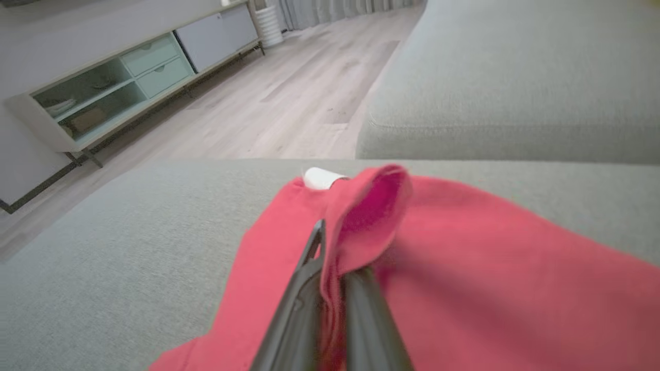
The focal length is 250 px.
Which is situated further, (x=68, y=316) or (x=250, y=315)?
(x=68, y=316)

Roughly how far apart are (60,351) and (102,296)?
0.05m

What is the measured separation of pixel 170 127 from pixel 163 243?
72.49 inches

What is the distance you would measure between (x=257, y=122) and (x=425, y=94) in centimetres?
118.2

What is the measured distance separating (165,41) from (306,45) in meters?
1.29

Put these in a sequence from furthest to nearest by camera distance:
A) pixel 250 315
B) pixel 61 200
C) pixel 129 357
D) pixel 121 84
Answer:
pixel 121 84
pixel 61 200
pixel 129 357
pixel 250 315

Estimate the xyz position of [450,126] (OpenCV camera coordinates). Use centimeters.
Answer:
(17.0, -11.2, 35.8)

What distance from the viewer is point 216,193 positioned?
300 mm

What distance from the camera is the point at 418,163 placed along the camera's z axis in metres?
0.28

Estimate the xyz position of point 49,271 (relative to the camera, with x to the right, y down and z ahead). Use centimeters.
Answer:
(-31.7, 7.5, 27.0)

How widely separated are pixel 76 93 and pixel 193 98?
762 millimetres

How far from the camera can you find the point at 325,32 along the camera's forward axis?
273.8cm

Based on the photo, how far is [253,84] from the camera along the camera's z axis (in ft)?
6.46

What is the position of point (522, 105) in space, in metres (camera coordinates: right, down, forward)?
(0.252, -0.131, 0.326)

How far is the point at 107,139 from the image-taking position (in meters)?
1.83

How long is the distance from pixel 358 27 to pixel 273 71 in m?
1.09

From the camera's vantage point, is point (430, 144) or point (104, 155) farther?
point (104, 155)

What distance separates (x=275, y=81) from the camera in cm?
186.4

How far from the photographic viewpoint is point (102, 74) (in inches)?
64.74

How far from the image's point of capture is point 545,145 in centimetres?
31.1

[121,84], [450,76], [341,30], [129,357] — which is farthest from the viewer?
[341,30]

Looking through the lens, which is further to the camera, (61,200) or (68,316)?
(61,200)

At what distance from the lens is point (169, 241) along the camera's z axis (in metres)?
0.25
